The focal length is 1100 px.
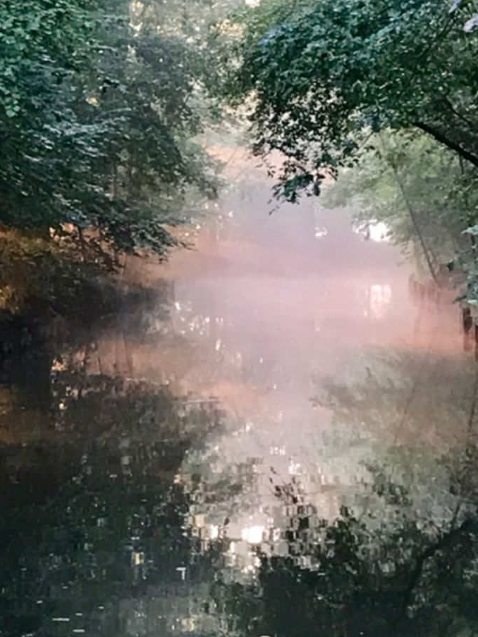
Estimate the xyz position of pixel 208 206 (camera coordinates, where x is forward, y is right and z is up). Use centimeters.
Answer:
(5182, -145, 531)

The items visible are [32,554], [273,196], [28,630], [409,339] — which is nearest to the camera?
[28,630]

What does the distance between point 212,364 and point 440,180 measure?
276 inches

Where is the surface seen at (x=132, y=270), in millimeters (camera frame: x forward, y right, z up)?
(37164, -3578, 1611)

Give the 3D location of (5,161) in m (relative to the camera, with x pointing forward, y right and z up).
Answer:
(13.58, -2.89, 1.95)

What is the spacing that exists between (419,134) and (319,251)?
49552mm

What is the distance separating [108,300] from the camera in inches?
1210

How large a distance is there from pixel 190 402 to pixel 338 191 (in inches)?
837

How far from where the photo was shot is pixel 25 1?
11.3 metres

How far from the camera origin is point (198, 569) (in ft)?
30.0

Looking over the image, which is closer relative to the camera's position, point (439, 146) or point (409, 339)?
point (439, 146)

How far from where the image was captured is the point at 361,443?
14343 mm

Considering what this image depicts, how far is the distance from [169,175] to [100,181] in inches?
108

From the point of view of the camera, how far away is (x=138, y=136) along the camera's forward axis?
23.0m

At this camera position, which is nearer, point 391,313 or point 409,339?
point 409,339

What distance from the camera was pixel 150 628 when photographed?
7844 millimetres

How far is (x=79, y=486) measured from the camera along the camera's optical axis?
11933 mm

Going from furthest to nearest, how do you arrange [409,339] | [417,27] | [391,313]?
[391,313] → [409,339] → [417,27]

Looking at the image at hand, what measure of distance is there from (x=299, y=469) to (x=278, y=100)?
6.15 m

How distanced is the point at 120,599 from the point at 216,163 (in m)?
24.9

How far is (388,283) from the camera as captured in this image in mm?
49378

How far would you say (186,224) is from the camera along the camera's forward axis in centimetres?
3012

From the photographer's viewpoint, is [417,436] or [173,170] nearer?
[417,436]
